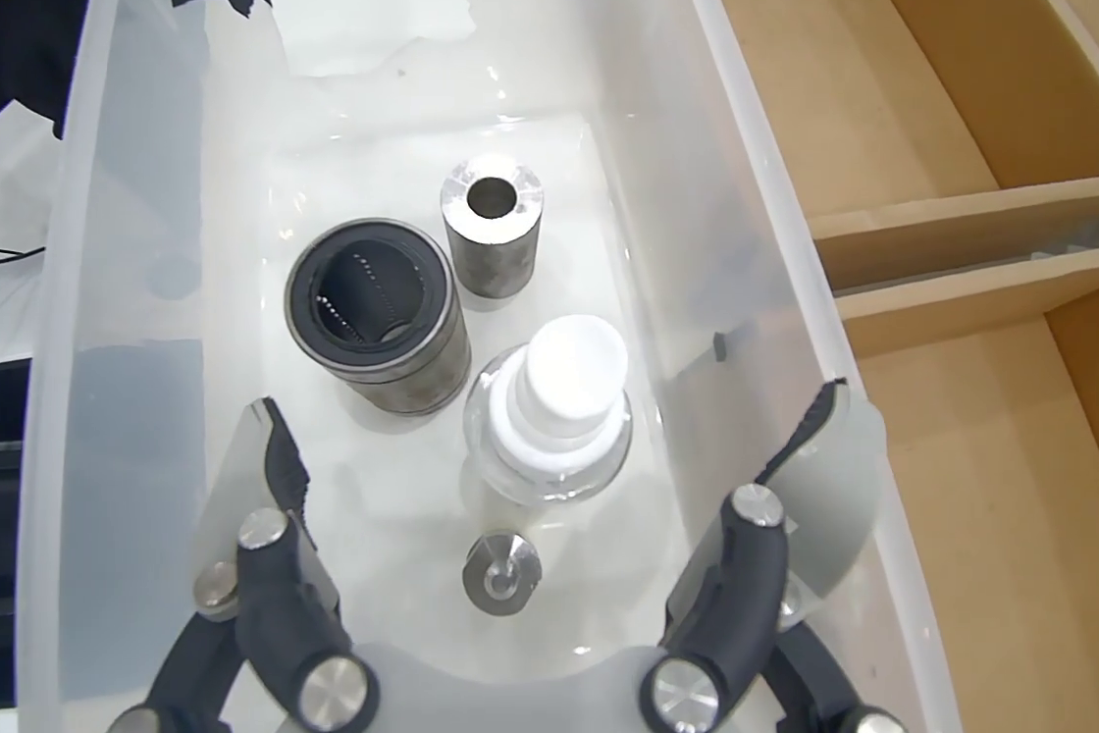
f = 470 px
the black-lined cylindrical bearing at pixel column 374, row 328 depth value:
20 cm.
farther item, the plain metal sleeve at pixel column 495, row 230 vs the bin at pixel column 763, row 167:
The plain metal sleeve.
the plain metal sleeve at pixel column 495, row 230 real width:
4 cm.
